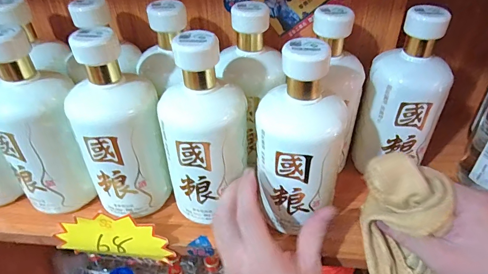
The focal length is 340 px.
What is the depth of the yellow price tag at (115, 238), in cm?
34.9
